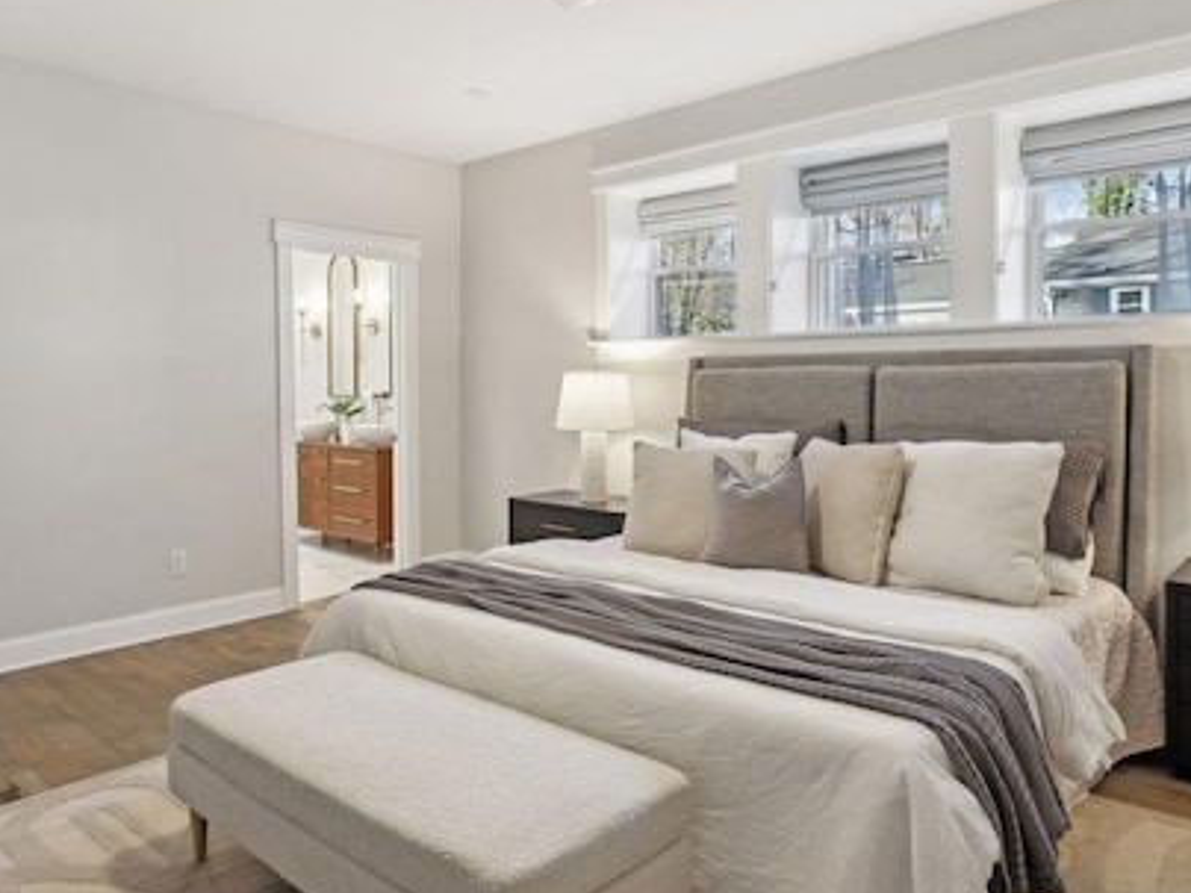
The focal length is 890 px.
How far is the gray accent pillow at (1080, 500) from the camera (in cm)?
288.9
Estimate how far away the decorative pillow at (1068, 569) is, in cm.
279.8
